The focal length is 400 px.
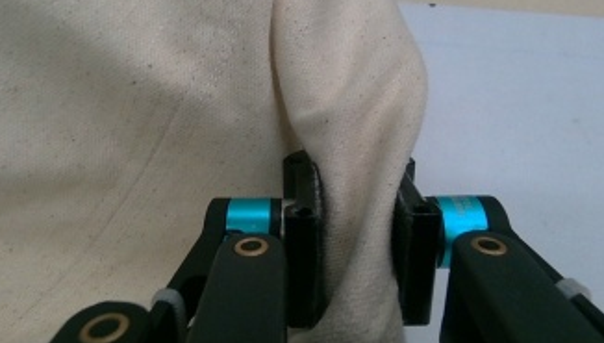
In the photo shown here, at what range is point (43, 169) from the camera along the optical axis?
137mm

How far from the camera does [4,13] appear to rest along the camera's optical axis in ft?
0.423

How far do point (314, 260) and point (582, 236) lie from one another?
98 mm

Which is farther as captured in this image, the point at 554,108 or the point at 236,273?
the point at 554,108

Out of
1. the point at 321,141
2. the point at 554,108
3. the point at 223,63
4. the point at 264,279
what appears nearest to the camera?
the point at 264,279

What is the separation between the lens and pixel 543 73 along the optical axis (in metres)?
0.161

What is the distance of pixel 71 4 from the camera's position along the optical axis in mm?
129

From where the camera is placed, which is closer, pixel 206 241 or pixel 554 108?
pixel 206 241

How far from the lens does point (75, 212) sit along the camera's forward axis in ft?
0.456

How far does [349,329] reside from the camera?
82mm

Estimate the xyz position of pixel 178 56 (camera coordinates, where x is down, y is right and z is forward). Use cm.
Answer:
(-3.8, -4.0, 13.1)

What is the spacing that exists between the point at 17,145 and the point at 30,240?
0.106 feet

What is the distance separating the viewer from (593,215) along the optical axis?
0.427 ft

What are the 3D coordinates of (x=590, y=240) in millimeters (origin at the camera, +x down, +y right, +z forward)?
(22, 91, 127)

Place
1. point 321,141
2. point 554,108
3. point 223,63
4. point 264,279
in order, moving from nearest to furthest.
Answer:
1. point 264,279
2. point 321,141
3. point 223,63
4. point 554,108

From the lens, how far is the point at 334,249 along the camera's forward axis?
93mm

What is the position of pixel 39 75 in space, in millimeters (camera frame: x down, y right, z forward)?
(-32, -88, 135)

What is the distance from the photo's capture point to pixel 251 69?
0.128 meters

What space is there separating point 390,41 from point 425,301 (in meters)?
0.075

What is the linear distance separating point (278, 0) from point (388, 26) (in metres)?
0.034

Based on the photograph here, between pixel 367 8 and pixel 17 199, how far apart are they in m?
0.132

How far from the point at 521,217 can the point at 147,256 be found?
12.5cm

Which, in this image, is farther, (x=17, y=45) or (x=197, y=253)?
(x=17, y=45)
